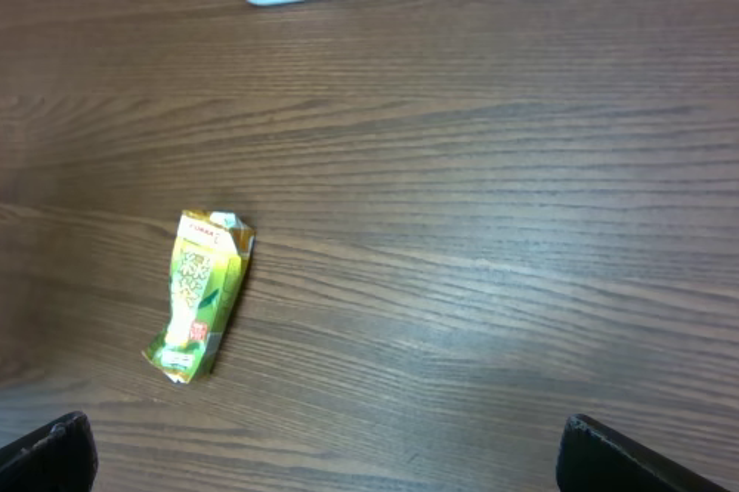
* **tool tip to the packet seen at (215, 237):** 309 mm.
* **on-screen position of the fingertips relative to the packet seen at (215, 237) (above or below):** Below.
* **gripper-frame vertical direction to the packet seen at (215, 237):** Down.
